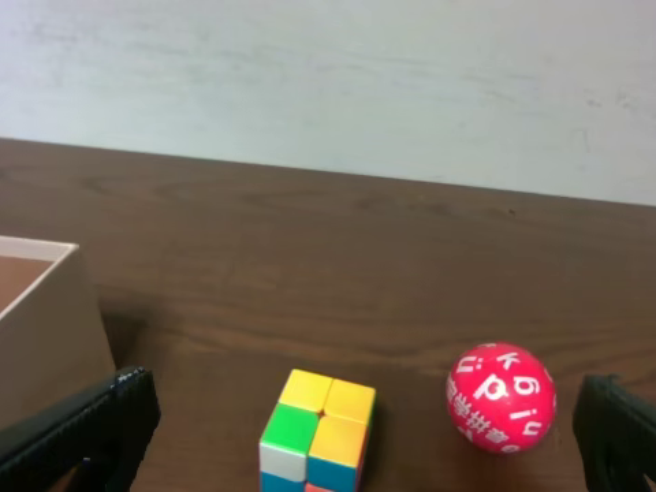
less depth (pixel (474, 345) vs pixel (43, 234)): Pixel (474, 345)
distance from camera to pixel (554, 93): 528 mm
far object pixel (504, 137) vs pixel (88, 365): Pixel (504, 137)
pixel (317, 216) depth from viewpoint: 506 mm
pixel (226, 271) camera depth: 410 mm
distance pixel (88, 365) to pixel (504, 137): 520 mm
